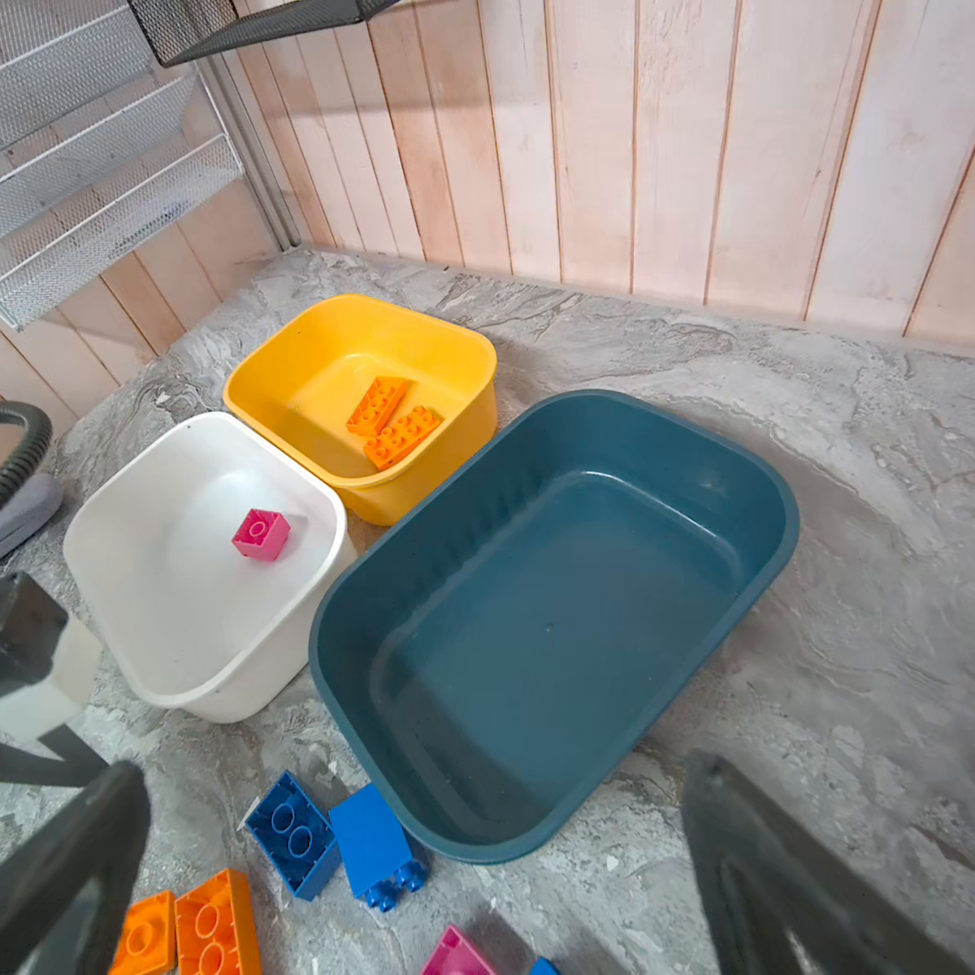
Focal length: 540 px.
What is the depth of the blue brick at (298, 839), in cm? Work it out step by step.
Actual size ≈ 5.3 cm
Opposite edges: (267, 794), (327, 880)
Size in the image = √((327 - 267)² + (880 - 794)²) = 105 px
Distance = focal length · actual size / size in the image = 540 · 5.3 / 105 = 27.3 cm
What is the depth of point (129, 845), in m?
0.087
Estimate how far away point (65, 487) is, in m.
0.608
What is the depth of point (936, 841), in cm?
22.3
